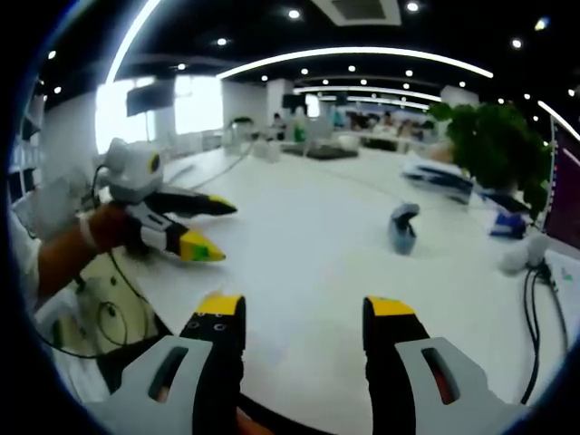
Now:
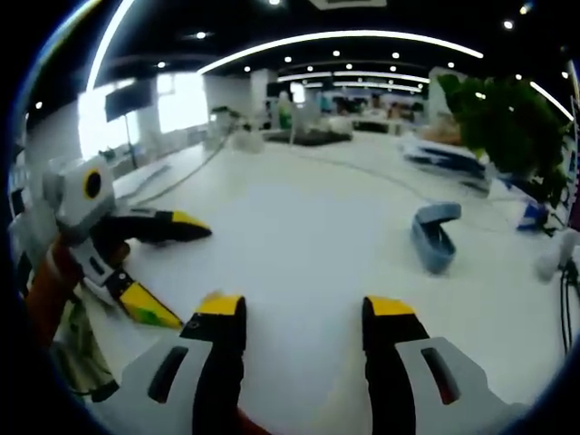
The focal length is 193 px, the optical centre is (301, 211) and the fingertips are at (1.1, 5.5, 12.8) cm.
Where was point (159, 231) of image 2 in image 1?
[197, 208]
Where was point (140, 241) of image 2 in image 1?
[177, 216]
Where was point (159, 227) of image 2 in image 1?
[197, 205]
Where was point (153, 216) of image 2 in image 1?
[193, 196]
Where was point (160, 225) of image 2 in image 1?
[199, 203]
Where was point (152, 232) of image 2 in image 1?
[191, 208]
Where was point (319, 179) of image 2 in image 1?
[326, 188]
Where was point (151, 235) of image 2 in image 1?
[190, 209]
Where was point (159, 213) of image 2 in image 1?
[198, 195]
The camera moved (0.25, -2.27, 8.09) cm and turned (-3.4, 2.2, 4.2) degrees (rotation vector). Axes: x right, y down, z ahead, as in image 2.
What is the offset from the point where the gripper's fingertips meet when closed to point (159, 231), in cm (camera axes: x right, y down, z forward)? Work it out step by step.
In image 1: (197, 208)
Lens distortion: too large to triangulate
Depth by eye ≈ 17.1 cm
Right of the camera ≈ -15.8 cm
Down from the camera ≈ 2.3 cm
From the fingertips = (right, down, depth) − fingertips = (-15.8, 2.3, 17.1) − (1.1, 5.5, 12.8) = (-16.9, -3.2, 4.3) cm
Would the fingertips close on that exact spot? no
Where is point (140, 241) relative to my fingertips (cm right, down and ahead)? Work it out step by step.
In image 1: (177, 216)
Lens distortion: too large to triangulate
Depth by eye ≈ 16.7 cm
Right of the camera ≈ -19.1 cm
Down from the camera ≈ 3.6 cm
From the fingertips = (right, down, depth) − fingertips = (-19.1, 3.6, 16.7) − (1.1, 5.5, 12.8) = (-20.2, -1.9, 3.9) cm
Would the fingertips close on that exact spot? no
